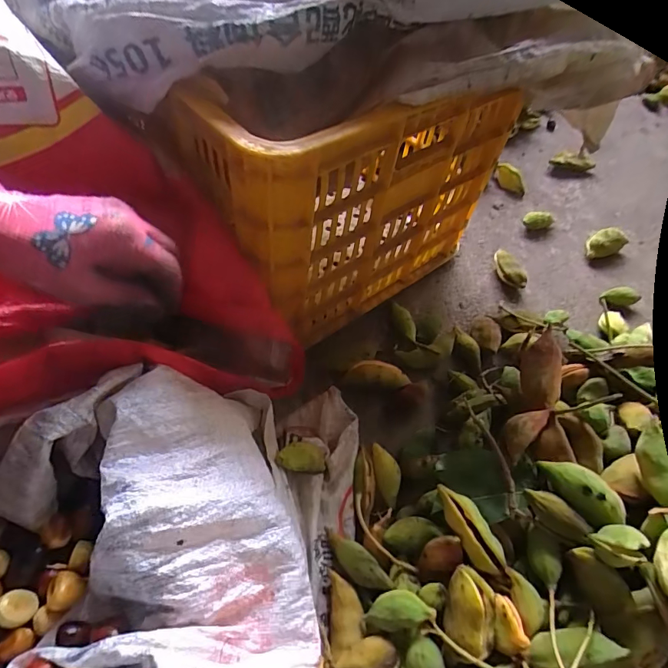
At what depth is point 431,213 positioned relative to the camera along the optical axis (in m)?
0.545

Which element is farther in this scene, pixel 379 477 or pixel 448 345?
pixel 448 345

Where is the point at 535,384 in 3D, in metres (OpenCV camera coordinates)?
(0.207, 0.052, 0.441)

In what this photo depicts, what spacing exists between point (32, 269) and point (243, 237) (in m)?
0.176

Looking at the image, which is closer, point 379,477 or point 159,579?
point 159,579

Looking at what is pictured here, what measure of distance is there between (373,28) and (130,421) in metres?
0.364

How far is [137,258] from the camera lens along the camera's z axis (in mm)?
293

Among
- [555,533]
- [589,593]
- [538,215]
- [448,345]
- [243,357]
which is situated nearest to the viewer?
[589,593]

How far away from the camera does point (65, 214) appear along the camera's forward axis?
27.3 cm

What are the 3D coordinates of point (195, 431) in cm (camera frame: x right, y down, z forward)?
(-11.3, 7.9, 34.9)

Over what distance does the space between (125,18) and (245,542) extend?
0.398 metres

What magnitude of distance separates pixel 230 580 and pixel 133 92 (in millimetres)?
390

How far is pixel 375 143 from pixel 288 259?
0.131 m

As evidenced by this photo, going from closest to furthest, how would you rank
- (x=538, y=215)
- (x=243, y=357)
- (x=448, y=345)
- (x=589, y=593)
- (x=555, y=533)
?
(x=589, y=593) < (x=555, y=533) < (x=243, y=357) < (x=448, y=345) < (x=538, y=215)

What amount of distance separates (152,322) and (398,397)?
296 millimetres

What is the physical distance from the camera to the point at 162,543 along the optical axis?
29.0 centimetres

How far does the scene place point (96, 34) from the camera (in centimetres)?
33.2

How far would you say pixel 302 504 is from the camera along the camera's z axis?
421mm

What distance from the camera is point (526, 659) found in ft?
1.053

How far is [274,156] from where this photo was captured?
0.997 feet

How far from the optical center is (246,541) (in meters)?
0.320

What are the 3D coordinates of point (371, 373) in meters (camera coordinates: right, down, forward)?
(0.047, 0.050, 0.543)

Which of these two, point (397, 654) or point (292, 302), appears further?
point (292, 302)
